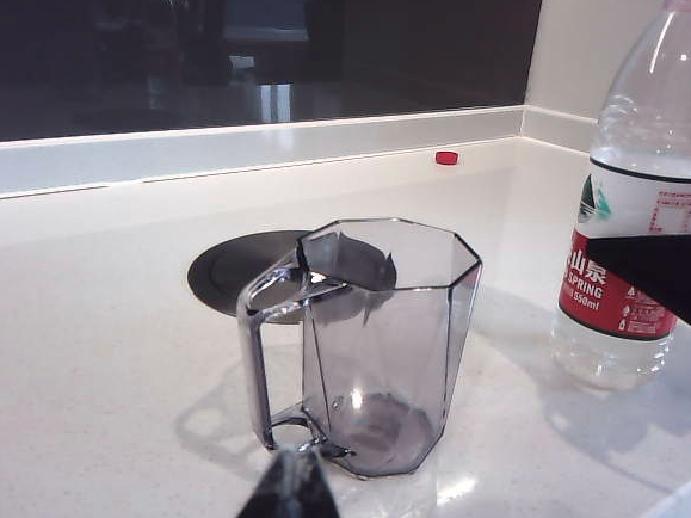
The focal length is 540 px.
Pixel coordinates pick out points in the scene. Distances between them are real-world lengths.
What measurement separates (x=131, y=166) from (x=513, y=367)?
504 mm

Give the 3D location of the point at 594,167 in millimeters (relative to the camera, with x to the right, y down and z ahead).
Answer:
(136, -50, 295)

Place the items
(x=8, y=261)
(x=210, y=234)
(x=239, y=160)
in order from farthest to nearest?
(x=239, y=160) → (x=210, y=234) → (x=8, y=261)

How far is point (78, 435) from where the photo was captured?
0.903 feet

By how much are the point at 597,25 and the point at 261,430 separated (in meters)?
0.856

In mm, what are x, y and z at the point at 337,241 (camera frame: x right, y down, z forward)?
(-4, -8, 256)

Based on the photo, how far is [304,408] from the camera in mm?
264

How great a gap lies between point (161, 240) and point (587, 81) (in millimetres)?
729

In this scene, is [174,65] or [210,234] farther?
[174,65]

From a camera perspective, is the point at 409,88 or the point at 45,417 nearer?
the point at 45,417

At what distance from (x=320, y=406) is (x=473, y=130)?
2.502ft

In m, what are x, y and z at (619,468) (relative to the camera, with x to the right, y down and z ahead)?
(0.135, 0.103, 0.268)

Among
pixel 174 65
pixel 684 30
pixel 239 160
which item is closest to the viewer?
pixel 684 30

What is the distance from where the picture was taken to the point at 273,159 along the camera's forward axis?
0.741 meters

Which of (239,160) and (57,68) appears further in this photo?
(239,160)

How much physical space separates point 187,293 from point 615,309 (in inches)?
11.47

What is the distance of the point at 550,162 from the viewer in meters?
0.822

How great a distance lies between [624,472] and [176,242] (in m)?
0.391

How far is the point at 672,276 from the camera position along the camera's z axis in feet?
0.838

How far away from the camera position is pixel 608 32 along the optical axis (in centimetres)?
83.9

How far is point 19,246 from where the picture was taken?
47.6cm

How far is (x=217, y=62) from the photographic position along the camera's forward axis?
67.1 cm

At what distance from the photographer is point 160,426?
283 millimetres
